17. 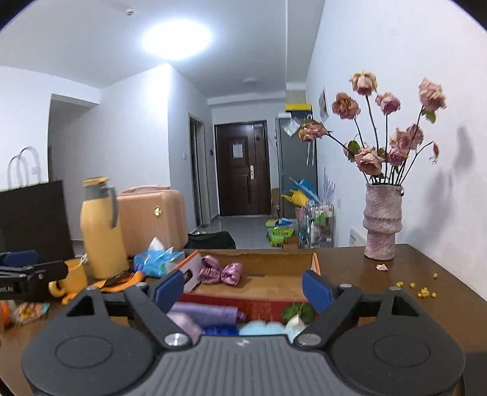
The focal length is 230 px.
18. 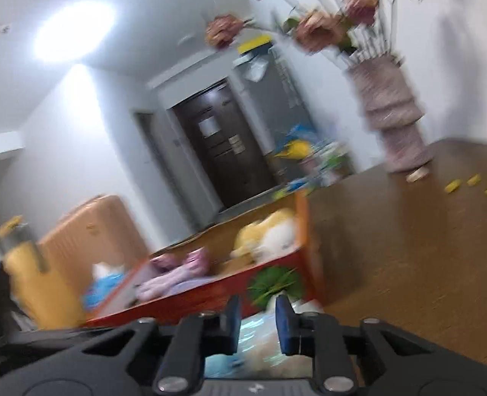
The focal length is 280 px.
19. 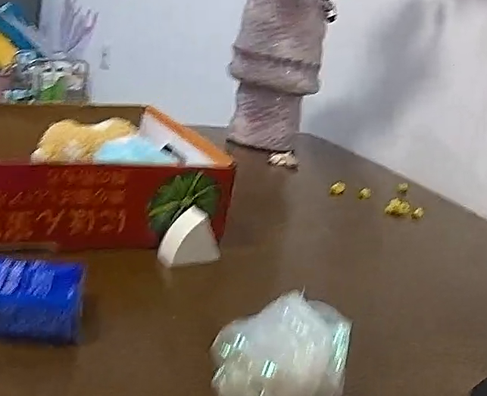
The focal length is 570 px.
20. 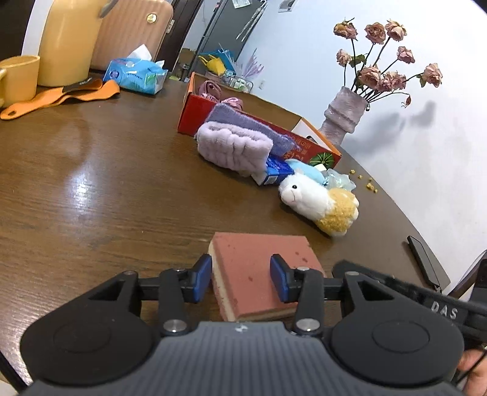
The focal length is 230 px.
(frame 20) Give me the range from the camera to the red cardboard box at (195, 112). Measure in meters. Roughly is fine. 0.3 m or so.
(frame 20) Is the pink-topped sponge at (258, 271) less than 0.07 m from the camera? no
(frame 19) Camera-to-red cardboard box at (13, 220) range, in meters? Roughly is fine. Its depth is about 0.4 m.
